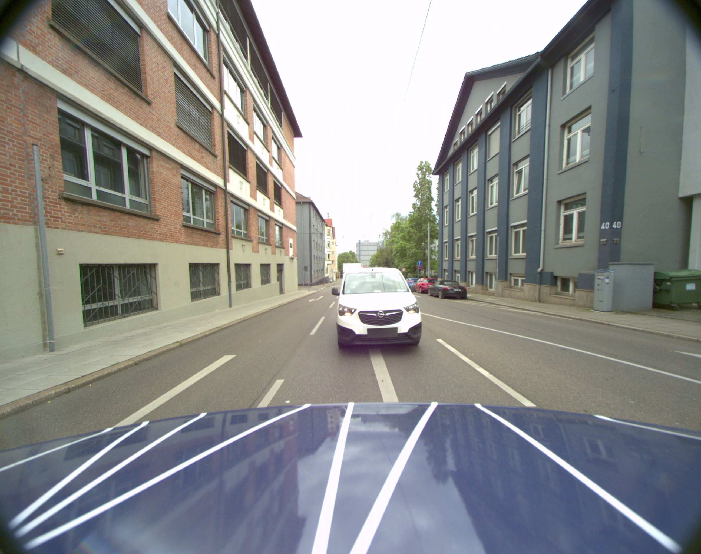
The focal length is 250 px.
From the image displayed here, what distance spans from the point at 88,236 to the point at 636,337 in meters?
14.8

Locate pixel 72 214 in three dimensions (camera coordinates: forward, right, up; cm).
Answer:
(574, -651, 151)

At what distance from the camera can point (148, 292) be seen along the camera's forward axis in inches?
321

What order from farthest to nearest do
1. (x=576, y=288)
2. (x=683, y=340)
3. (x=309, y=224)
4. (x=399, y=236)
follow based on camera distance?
1. (x=399, y=236)
2. (x=309, y=224)
3. (x=576, y=288)
4. (x=683, y=340)

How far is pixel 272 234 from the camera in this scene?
20144 mm

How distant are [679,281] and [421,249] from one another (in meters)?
31.8

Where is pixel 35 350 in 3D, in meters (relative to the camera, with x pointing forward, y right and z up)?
(5.00, -6.44, -1.44)

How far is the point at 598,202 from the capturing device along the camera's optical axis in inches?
411

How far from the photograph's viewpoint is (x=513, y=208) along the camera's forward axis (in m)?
15.8

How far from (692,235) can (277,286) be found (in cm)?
2289

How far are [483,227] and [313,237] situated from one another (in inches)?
1084

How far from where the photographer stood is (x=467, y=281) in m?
22.5

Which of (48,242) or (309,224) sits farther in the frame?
(309,224)

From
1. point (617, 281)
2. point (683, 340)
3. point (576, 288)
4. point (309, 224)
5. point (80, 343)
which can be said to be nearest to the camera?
point (80, 343)

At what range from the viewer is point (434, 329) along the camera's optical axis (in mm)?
7654

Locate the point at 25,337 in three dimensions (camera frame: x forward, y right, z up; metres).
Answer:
(4.87, -6.46, -1.15)

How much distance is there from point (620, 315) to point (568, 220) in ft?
19.2

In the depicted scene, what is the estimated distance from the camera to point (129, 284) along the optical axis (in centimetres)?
732

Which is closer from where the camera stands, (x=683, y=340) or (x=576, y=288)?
(x=683, y=340)

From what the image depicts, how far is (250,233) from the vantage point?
15.8 meters

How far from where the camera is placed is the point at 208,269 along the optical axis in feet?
37.1

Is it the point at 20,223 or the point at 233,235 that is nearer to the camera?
the point at 20,223

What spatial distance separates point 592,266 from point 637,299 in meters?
1.97
